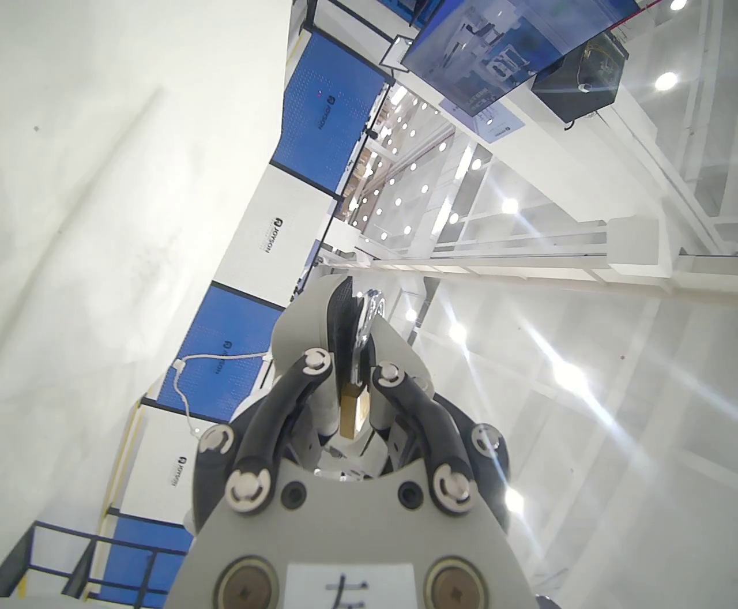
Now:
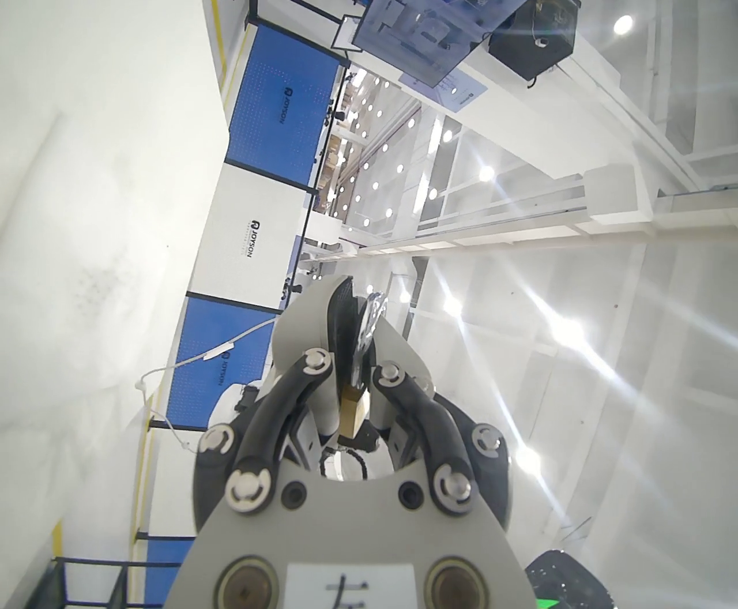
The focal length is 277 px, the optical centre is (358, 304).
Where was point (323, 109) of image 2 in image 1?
[362, 122]
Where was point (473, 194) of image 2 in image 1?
[494, 224]
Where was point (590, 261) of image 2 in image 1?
[603, 308]
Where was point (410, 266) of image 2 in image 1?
[420, 286]
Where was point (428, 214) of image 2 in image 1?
[446, 237]
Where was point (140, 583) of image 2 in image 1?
[103, 558]
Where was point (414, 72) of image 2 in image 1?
[456, 99]
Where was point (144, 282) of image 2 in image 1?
[185, 264]
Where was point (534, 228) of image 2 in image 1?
[551, 267]
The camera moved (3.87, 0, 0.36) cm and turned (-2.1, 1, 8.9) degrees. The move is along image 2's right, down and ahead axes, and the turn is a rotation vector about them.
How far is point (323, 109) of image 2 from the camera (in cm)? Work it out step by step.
Match in image 1: (362, 122)
Lens distortion: small
Without the rotation = (362, 122) rotated by (2.1, -1, -8.9) degrees = (327, 109)
Shift in x = 327 - 323 = 4 px, too small to triangulate
Depth by eye ~ 277.5 cm
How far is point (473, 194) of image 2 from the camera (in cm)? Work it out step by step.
Match in image 1: (494, 224)
Lens distortion: small
Without the rotation = (494, 224) rotated by (2.1, -1, -8.9) degrees = (475, 194)
Shift in x = 475 - 473 = 2 px, too small to triangulate
Depth by eye ~ 456.1 cm
